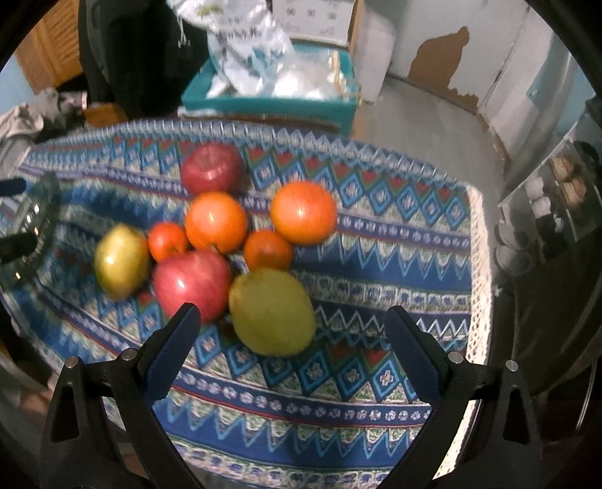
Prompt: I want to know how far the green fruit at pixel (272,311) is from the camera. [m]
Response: About 0.164 m

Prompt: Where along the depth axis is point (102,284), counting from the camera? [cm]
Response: About 17.6 cm

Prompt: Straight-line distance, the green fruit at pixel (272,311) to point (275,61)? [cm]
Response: About 50.5 cm

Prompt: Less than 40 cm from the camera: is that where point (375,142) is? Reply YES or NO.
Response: NO

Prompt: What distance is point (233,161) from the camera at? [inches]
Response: About 8.6 in

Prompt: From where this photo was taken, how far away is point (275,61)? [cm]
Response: About 39.4 cm

